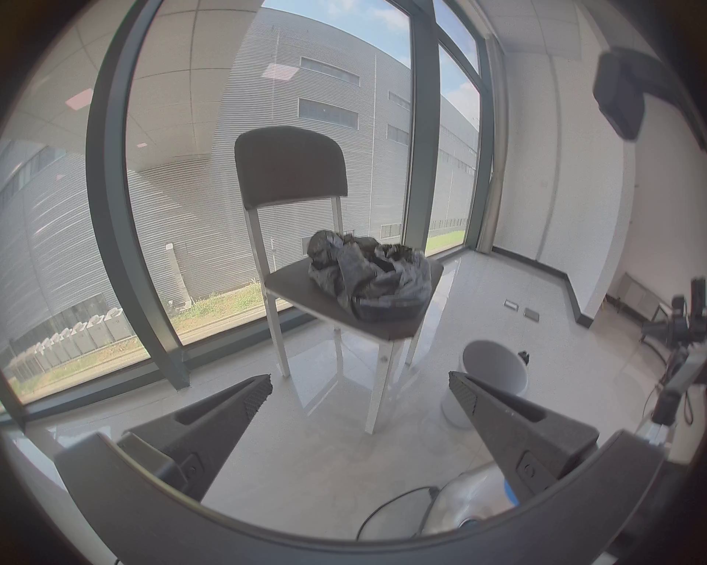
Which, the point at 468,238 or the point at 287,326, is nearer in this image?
the point at 287,326

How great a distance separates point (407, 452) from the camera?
1.428ft

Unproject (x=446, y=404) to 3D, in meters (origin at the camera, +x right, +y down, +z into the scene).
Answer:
(0.321, 0.424, 0.558)

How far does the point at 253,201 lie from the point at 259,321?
0.622 m

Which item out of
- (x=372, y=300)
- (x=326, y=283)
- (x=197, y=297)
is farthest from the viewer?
(x=197, y=297)

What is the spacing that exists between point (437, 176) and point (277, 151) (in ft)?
4.739

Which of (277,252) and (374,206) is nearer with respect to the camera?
(277,252)

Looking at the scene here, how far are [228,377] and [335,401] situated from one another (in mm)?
424

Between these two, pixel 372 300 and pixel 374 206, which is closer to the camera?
pixel 372 300

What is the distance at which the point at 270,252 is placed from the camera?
75.9 centimetres

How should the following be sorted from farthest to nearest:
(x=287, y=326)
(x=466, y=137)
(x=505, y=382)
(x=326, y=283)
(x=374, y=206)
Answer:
(x=466, y=137)
(x=374, y=206)
(x=287, y=326)
(x=505, y=382)
(x=326, y=283)

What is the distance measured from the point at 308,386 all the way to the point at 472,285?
1.409 m

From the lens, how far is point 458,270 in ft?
5.495

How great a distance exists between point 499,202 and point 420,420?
8.368 ft

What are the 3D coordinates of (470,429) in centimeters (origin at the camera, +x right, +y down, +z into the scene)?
(39.2, 49.4, 48.4)

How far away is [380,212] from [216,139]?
91.9 cm

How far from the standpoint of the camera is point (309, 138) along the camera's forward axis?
453mm

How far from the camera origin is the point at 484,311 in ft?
3.576

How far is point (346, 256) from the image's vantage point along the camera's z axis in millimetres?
327

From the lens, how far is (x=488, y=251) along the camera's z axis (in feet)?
7.142

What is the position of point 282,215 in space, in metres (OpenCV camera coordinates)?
(-0.294, -0.278, 0.732)

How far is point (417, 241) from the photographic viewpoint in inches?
50.67

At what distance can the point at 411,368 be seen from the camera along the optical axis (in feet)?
2.376
